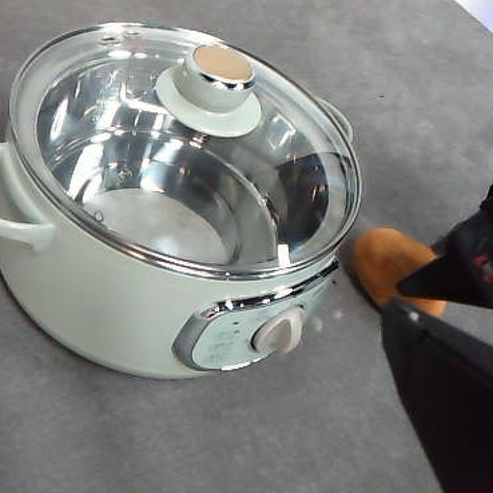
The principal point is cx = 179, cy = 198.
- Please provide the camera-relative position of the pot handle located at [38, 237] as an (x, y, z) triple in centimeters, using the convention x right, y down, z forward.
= (-7.9, 2.2, 34.0)
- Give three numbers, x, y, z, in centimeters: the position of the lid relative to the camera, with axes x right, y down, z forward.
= (1.0, -3.4, 50.9)
